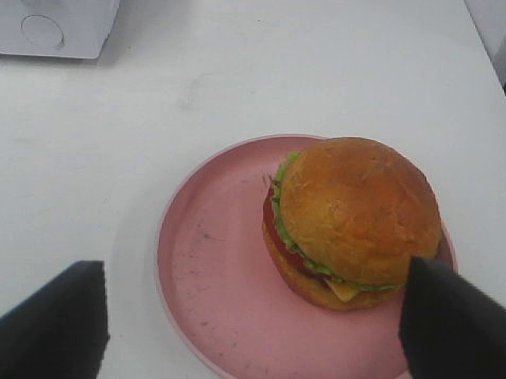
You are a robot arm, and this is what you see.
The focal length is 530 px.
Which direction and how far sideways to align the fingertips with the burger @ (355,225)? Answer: right by 62 millimetres
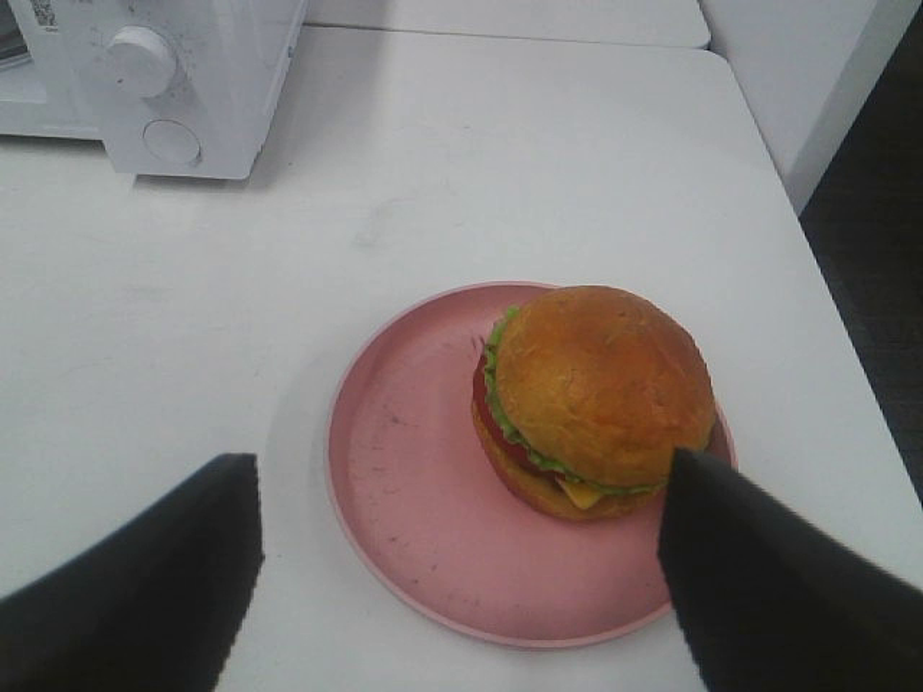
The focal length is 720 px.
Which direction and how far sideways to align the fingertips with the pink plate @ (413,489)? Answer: left by 21 millimetres
